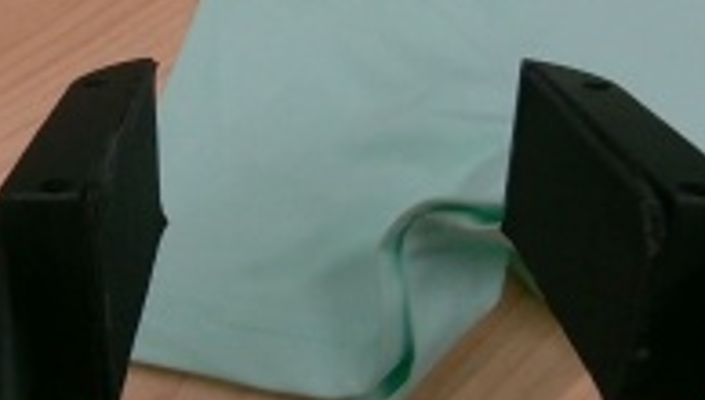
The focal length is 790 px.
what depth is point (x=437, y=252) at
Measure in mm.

180

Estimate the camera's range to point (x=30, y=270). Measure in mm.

76

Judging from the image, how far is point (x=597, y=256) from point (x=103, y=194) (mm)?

53

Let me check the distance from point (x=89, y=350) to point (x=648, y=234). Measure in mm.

57

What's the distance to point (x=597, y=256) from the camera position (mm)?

90

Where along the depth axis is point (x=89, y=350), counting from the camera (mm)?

81

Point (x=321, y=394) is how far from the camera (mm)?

164

